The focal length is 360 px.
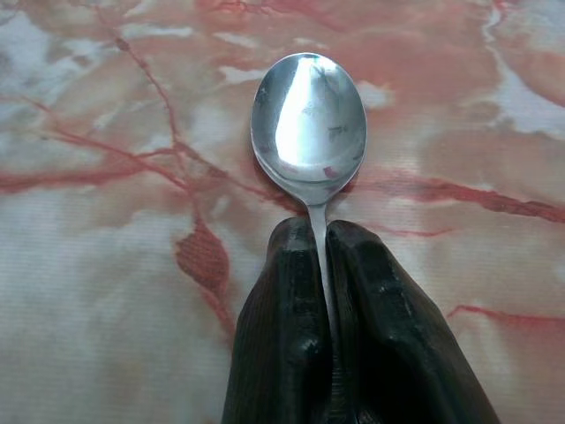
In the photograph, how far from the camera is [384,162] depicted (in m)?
0.125

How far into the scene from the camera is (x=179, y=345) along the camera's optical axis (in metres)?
0.092

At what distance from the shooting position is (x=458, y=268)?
10.3 centimetres

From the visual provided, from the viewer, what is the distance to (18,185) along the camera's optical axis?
0.405 feet

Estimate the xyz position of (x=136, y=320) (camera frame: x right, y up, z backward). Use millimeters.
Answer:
(-40, -30, -96)

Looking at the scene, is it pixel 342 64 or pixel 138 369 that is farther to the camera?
pixel 342 64

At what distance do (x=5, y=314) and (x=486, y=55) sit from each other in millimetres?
208

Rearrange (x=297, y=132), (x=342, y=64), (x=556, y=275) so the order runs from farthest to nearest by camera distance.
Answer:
1. (x=342, y=64)
2. (x=297, y=132)
3. (x=556, y=275)

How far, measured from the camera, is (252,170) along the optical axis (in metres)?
0.125

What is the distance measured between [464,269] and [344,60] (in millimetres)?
106

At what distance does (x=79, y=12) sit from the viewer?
0.191 metres

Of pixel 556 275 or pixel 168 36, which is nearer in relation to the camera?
pixel 556 275

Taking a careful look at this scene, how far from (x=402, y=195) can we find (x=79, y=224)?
0.346ft

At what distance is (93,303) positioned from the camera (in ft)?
0.325

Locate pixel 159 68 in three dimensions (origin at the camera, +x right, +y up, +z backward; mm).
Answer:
(-56, 64, -162)

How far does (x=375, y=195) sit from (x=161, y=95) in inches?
3.88

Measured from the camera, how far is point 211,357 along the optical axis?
90mm
